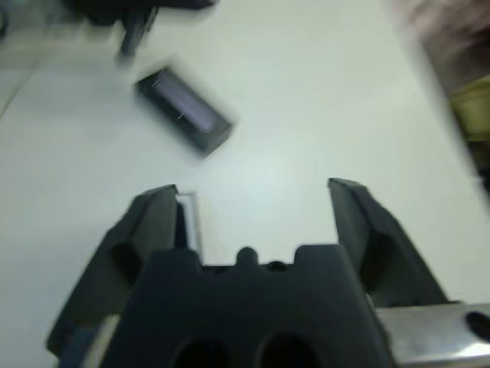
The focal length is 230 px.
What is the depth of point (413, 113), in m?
0.466
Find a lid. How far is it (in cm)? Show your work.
Location: (184, 112)
Endpoints: (171, 122), (197, 94)
Span in the image = √((197 − 171)² + (122 − 94)²) = 38 px
Actual span ≈ 4.7 cm
Distance = focal length × actual span ÷ span in the image = 230 × 4.7 ÷ 38 = 28.4 cm
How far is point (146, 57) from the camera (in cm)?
29.8
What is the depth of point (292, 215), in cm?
28.7
